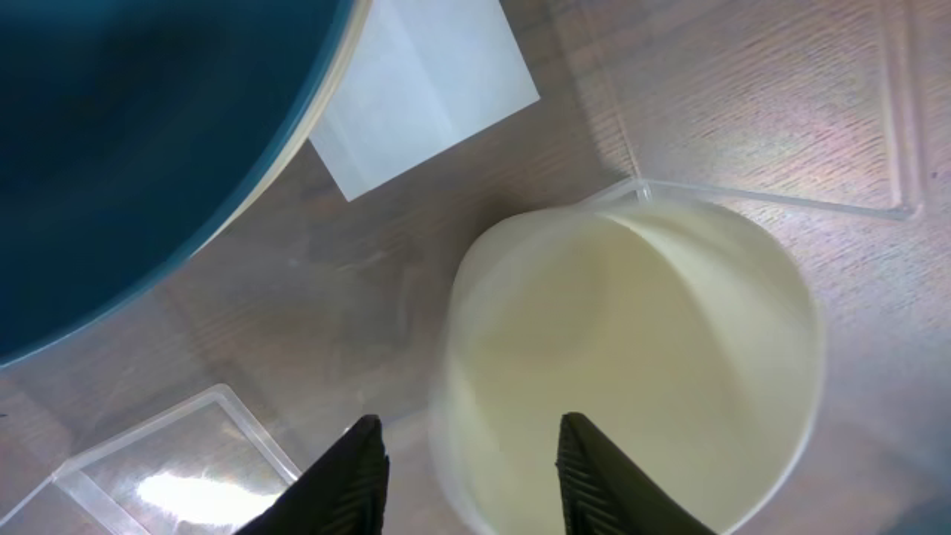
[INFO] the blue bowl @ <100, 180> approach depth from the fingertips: 0.030 meters
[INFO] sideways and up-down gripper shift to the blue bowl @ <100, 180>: Left 0.081 meters and up 0.044 meters
